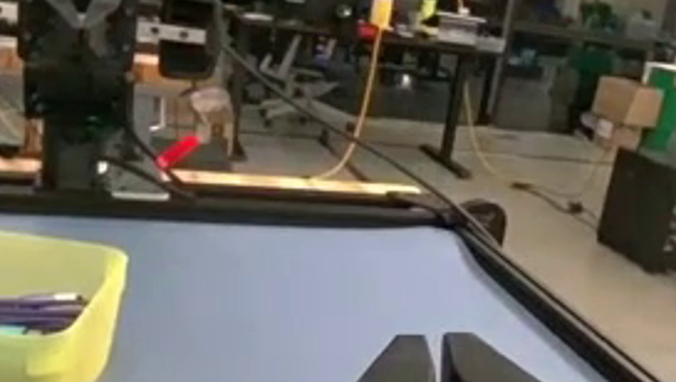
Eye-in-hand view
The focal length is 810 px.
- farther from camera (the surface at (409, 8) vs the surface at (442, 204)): surface at (409, 8)
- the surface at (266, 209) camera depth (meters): 0.771
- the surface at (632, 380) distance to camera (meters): 0.515
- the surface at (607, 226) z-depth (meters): 3.592
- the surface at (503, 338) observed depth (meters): 0.580
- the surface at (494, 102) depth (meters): 5.163
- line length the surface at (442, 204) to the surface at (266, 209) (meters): 0.189
